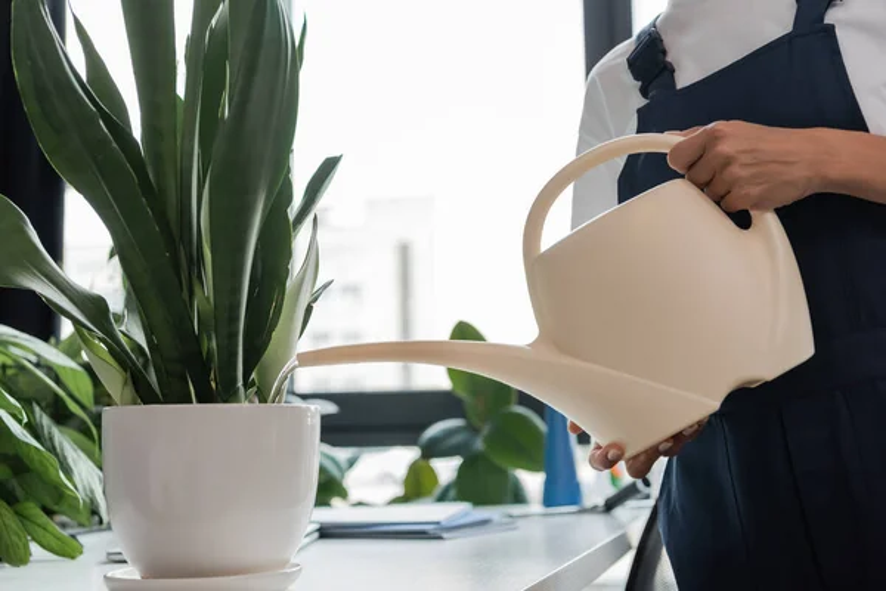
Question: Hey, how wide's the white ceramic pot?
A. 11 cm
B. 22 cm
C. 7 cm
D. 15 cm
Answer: D. 15 cm

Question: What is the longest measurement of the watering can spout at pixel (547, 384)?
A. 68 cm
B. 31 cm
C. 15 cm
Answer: B. 31 cm

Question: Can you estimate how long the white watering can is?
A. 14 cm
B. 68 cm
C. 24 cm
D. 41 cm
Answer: D. 41 cm

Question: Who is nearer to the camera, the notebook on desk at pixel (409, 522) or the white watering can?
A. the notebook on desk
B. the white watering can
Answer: B. the white watering can

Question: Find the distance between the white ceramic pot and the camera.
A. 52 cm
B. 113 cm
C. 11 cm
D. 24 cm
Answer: B. 113 cm

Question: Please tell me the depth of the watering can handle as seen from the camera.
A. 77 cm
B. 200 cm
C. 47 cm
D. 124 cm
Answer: D. 124 cm

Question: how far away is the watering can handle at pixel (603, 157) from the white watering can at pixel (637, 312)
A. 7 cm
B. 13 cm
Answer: B. 13 cm

